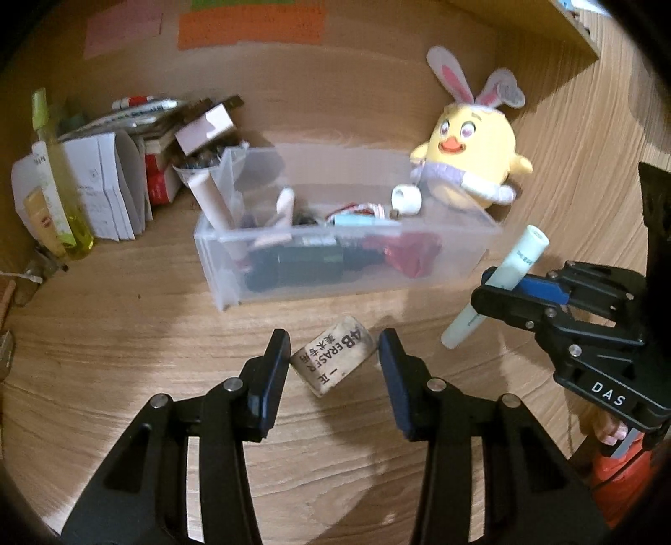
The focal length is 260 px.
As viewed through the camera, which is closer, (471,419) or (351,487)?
(471,419)

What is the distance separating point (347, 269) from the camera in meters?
0.20

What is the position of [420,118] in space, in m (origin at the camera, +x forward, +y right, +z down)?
(0.374, 0.147, -0.266)

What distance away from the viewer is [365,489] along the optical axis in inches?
4.53

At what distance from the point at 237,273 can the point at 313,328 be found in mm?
73

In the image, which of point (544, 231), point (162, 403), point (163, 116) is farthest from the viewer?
point (544, 231)

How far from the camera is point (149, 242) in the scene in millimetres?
238

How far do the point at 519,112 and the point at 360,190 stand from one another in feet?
1.05

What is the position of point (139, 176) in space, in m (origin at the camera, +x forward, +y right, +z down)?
(0.219, -0.227, -0.109)

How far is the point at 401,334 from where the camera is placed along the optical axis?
205mm

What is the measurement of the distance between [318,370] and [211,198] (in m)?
0.12

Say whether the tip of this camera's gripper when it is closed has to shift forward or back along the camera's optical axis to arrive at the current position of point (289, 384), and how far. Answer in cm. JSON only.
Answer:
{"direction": "forward", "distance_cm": 3.2}

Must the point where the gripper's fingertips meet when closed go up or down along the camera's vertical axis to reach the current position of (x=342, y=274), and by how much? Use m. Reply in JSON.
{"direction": "up", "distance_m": 0.032}

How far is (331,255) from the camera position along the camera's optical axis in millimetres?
181

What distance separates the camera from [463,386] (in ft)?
0.57

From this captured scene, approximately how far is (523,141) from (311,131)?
35.1 centimetres

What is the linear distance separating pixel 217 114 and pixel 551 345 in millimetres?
371

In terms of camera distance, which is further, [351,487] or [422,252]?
[422,252]

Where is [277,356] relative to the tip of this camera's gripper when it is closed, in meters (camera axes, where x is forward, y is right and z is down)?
(-0.034, -0.023, -0.001)

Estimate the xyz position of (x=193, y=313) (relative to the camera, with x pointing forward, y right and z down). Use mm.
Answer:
(189, -117, 35)

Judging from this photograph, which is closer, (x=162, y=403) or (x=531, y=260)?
(x=162, y=403)

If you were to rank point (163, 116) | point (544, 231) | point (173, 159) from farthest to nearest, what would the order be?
point (544, 231) > point (173, 159) > point (163, 116)

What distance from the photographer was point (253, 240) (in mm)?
154

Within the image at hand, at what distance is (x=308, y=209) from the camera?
0.31 metres

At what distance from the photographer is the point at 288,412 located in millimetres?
148

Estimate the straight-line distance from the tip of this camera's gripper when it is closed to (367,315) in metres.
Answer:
0.09

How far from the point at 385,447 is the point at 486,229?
19.4cm
